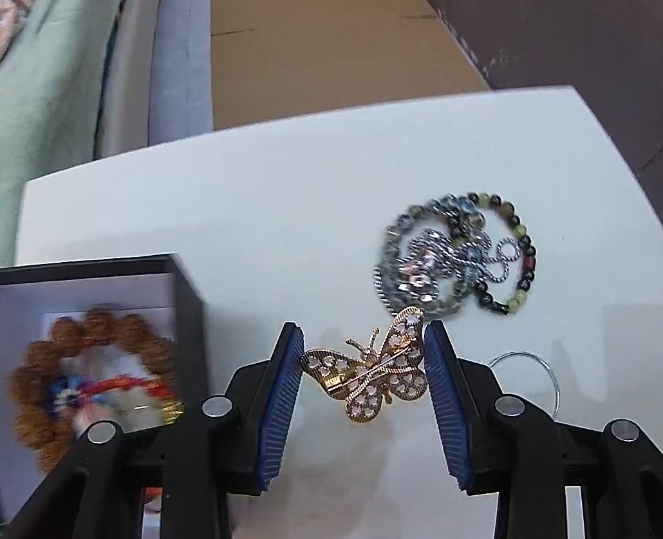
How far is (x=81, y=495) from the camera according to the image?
0.057 metres

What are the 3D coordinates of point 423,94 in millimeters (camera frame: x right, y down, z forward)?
(217, -418, 866)

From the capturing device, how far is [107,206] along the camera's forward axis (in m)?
0.209

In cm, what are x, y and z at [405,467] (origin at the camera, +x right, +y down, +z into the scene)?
(3.4, 9.6, 17.1)

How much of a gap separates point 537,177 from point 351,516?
0.234 metres

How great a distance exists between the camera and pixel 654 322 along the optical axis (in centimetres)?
20.0

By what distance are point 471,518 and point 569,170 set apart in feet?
0.772

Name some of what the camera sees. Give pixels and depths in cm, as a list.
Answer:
- gold butterfly brooch [371, 375]: 12.3 cm
- white table [245, 220]: 21.3 cm
- black box [84, 387]: 14.4 cm

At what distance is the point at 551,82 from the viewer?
2.231 ft

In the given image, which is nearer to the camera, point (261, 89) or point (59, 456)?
point (59, 456)

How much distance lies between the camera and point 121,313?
6.87 inches

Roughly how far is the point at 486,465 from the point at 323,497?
0.125 m

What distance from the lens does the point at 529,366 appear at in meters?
0.191

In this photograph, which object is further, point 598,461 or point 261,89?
point 261,89

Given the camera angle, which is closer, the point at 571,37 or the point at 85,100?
the point at 85,100

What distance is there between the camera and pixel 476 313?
20.2 centimetres

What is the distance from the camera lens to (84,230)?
0.202 metres

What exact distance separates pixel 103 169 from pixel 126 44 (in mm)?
486
